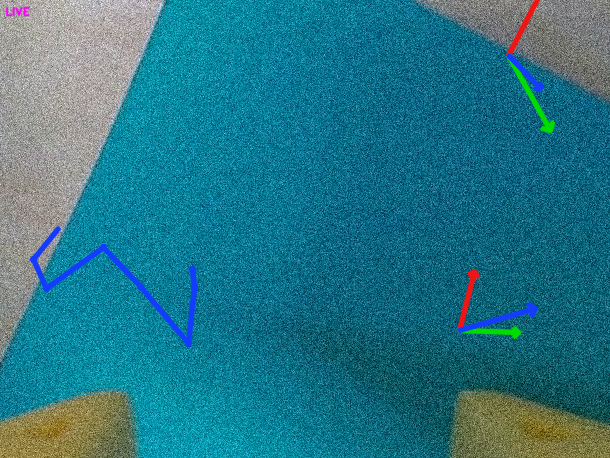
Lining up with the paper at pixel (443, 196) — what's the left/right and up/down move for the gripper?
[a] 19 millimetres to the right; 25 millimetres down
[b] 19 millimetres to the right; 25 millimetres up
b
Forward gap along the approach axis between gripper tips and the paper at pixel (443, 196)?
14 millimetres
